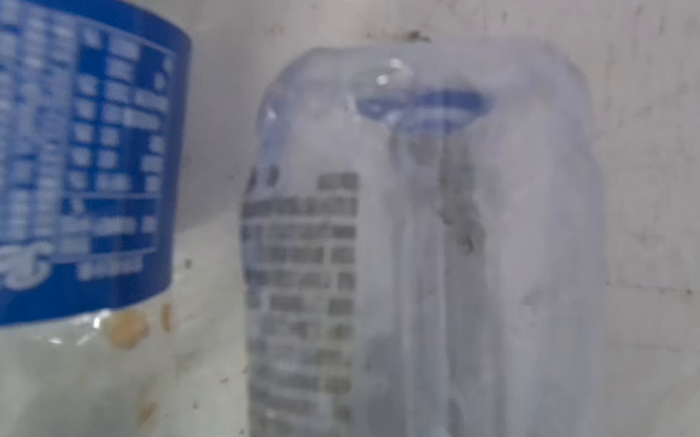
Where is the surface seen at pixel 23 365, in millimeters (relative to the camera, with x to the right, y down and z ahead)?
(-40, 17, 71)

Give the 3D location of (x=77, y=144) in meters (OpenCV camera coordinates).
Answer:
(-0.034, -0.009, 0.070)

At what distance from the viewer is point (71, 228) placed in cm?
7.1

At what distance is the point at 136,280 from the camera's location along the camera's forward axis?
81mm

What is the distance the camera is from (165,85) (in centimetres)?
8.2

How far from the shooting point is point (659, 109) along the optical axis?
0.098 meters

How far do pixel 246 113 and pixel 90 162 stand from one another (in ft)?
0.147

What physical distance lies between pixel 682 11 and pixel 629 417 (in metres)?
0.085

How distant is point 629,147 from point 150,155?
0.306 ft

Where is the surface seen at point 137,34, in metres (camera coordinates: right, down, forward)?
(-0.029, -0.025, 0.075)

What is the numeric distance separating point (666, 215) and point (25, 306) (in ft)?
0.373

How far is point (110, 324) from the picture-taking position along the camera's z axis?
7.9 centimetres

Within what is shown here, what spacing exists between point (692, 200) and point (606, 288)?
0.027 metres

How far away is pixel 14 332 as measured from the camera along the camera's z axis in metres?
0.069

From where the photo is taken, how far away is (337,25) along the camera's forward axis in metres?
0.108

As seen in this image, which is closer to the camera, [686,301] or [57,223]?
[57,223]

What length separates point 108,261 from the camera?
2.99 inches

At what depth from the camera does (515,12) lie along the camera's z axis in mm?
102

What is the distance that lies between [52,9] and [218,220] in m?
0.055

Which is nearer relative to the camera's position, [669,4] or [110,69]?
[110,69]
